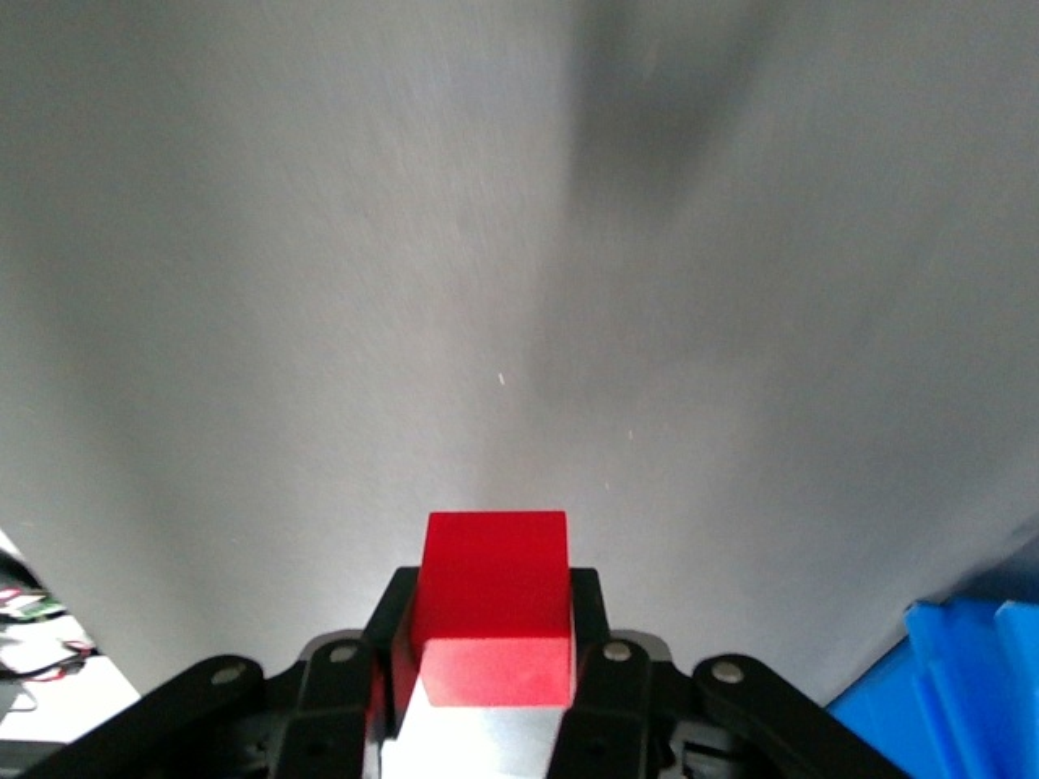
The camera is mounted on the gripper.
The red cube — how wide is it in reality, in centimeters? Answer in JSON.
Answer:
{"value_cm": 3.5}
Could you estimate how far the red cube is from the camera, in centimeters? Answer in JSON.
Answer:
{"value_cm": 13.7}
